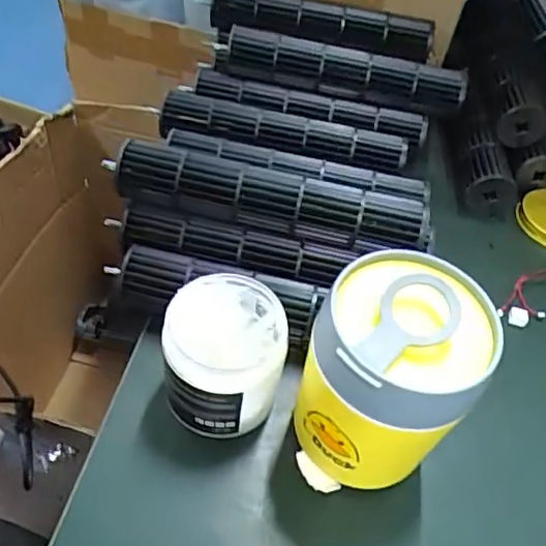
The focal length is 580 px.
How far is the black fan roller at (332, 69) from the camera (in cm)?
54.5
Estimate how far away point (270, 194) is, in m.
0.42
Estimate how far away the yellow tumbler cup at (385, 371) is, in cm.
32.9
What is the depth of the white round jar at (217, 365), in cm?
36.7
